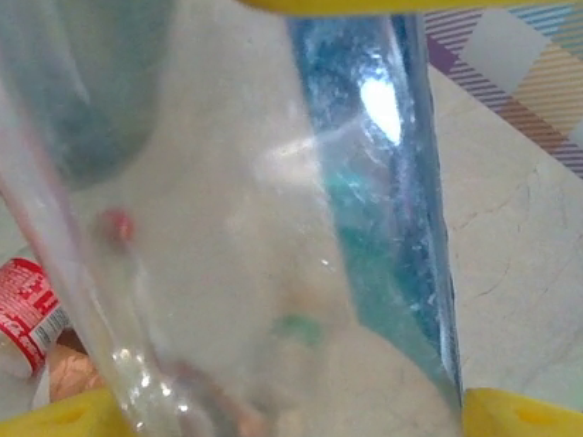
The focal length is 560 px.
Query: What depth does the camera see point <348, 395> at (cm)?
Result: 10 centimetres
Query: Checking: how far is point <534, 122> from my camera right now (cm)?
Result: 71 centimetres
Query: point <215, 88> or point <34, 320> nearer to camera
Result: point <215, 88>
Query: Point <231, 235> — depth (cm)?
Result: 8 centimetres
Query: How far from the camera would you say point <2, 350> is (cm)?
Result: 32 centimetres
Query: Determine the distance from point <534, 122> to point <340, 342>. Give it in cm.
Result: 71 centimetres
